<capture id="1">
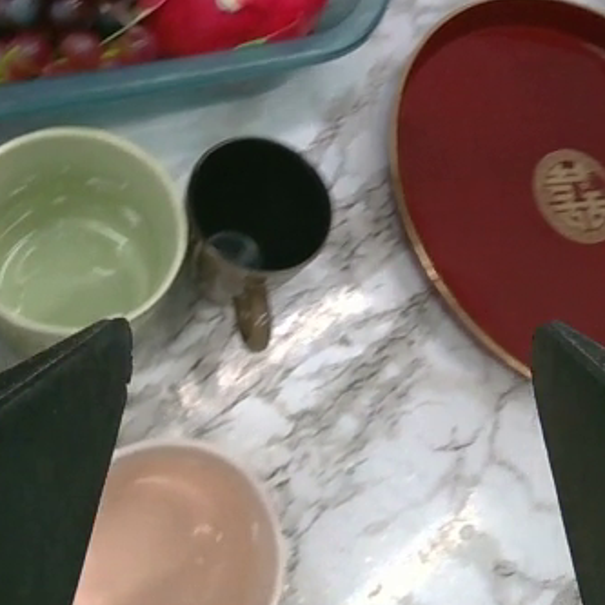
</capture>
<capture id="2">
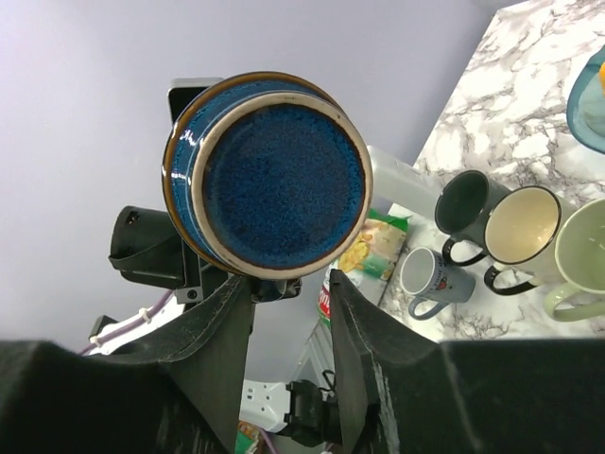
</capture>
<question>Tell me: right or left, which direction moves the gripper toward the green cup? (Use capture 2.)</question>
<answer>Right</answer>
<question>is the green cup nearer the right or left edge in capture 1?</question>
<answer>Left</answer>
